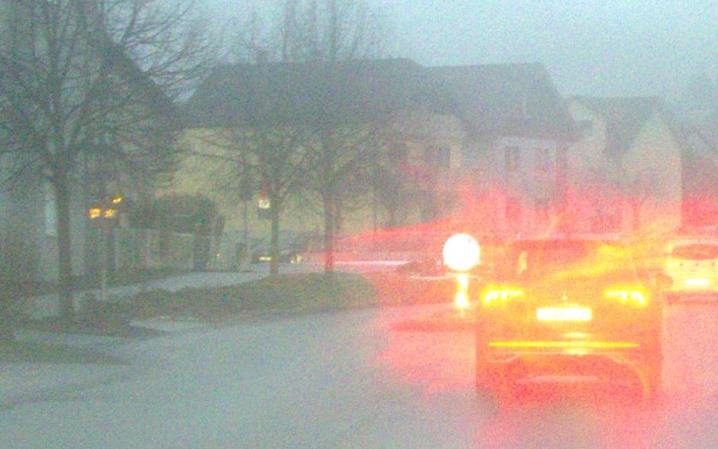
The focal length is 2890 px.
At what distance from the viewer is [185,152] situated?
47.5m

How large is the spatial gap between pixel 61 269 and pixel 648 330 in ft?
40.8

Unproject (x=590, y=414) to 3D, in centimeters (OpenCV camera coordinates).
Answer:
(219, 179, 2735)

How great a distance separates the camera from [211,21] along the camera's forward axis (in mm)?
49890

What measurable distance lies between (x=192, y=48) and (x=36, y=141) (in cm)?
356

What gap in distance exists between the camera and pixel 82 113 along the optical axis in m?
49.0

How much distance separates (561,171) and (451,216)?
6.48 ft

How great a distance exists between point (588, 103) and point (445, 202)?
2906 millimetres

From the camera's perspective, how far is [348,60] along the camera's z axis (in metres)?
70.6

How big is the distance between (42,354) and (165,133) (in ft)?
37.3

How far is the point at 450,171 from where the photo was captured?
4847 centimetres

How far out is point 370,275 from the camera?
159 ft

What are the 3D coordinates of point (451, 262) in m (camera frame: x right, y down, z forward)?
(1.55, 0.64, 48.34)

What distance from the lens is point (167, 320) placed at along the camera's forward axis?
2163 inches

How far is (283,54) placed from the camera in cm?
7058

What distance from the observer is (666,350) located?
89.8 ft

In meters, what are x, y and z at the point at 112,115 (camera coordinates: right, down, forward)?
(-4.14, -1.82, 48.99)
